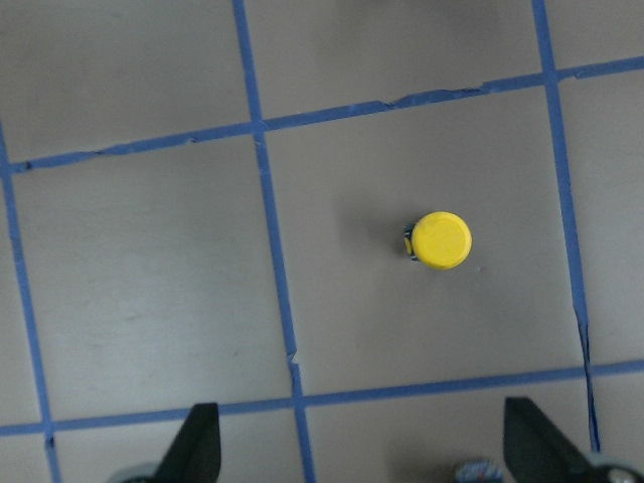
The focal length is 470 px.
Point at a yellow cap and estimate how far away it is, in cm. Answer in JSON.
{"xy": [441, 236], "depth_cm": 30.8}
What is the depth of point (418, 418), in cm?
39.6
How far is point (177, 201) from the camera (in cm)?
40.6
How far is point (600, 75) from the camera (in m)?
0.36
